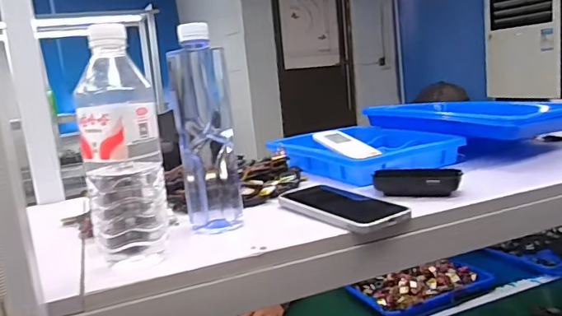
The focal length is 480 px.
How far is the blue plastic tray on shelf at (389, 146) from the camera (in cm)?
83.4
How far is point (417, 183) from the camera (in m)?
0.599
